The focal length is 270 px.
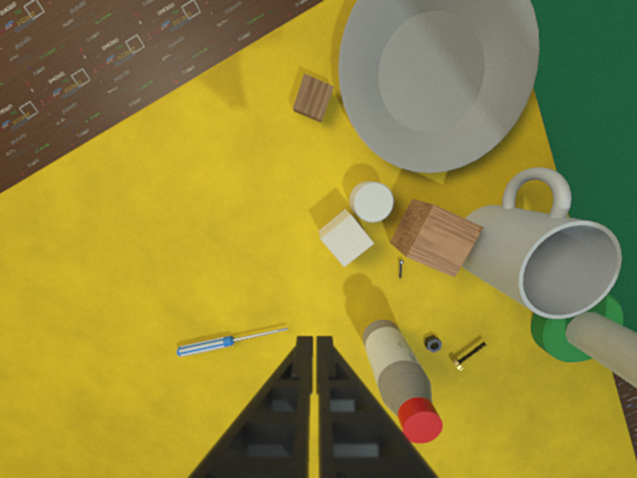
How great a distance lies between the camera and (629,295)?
1.979ft

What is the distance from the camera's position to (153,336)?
29.6 centimetres

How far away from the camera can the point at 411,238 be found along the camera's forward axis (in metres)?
0.238

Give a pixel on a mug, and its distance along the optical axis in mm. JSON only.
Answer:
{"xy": [555, 264], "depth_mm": 245}

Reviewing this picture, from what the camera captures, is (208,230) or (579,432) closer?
(208,230)

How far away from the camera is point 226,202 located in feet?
0.864

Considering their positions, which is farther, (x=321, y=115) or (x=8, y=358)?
(x=8, y=358)

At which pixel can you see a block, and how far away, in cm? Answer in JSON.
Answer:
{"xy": [344, 238], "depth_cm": 24.2}

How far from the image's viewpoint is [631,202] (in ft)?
1.657

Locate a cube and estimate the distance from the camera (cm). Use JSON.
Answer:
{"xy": [435, 237], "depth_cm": 22.9}

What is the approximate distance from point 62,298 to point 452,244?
1.280 feet

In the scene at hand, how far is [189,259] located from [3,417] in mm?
303

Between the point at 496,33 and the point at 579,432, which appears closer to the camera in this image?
the point at 496,33

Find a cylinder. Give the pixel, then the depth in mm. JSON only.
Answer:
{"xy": [371, 201], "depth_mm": 242}

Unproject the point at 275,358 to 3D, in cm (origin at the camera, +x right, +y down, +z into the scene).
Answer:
(-5.0, 13.8, 31.0)

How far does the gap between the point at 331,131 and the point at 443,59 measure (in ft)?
0.376

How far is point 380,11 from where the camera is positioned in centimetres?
21.9

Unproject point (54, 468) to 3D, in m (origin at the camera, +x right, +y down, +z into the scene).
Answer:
(-0.329, 0.286, 0.335)

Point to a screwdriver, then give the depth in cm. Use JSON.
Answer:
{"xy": [216, 344], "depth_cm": 28.9}

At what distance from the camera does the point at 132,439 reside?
32.9 centimetres

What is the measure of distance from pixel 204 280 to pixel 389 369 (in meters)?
0.201

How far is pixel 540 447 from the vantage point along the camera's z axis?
362mm

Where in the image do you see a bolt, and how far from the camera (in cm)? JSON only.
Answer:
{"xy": [400, 267], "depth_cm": 28.4}
